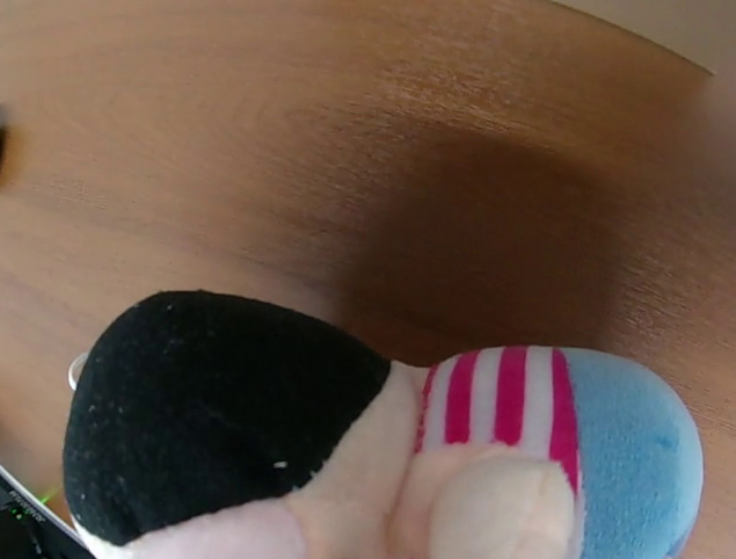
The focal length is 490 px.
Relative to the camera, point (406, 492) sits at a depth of 8.8 cm.
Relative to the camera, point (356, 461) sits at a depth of 8.2 cm.
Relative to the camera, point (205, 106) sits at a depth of 23.5 cm.
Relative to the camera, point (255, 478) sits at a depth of 7.0 cm.
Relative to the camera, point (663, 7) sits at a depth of 14.6 cm.
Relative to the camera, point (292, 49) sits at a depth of 22.1 cm.
